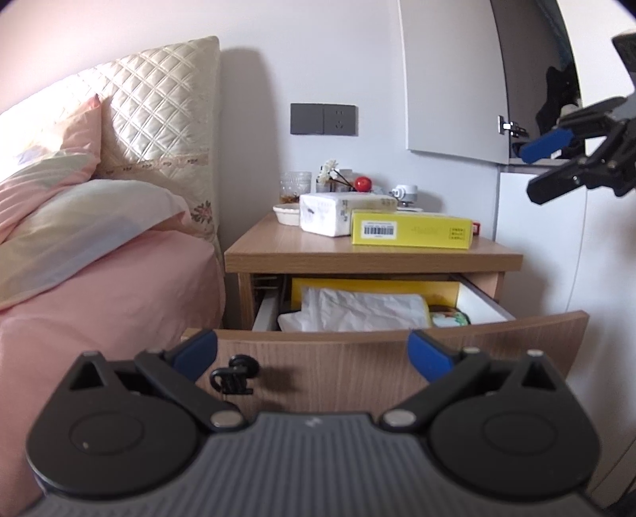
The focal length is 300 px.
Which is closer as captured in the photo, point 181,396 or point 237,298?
point 181,396

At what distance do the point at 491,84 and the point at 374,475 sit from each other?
1.01 metres

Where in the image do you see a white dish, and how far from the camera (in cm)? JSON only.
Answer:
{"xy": [287, 213], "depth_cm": 50.5}

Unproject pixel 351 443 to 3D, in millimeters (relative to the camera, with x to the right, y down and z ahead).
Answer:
(7, 37, 52)

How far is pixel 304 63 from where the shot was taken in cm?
66.6

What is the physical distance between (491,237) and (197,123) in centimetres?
92.4

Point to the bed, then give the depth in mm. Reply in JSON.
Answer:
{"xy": [99, 286], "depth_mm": 279}

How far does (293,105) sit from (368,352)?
2.289ft

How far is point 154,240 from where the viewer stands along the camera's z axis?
0.46m

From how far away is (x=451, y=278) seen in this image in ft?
1.51

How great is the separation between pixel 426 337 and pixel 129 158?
0.72 meters

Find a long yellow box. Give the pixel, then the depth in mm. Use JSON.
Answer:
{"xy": [412, 234], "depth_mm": 364}

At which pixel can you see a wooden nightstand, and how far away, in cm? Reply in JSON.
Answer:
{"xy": [310, 248], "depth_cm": 35.6}

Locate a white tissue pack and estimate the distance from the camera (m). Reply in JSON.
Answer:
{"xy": [324, 214], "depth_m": 0.420}

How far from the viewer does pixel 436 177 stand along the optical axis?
2.559 ft

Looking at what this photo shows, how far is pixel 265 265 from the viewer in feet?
1.11

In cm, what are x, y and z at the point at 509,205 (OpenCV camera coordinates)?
(59.2, -17.9, 74.4)

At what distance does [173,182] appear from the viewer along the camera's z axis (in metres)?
0.59

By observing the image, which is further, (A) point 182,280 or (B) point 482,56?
(B) point 482,56

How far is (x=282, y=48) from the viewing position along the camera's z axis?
2.124 ft

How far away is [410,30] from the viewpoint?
61.8 centimetres

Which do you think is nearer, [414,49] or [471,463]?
[471,463]
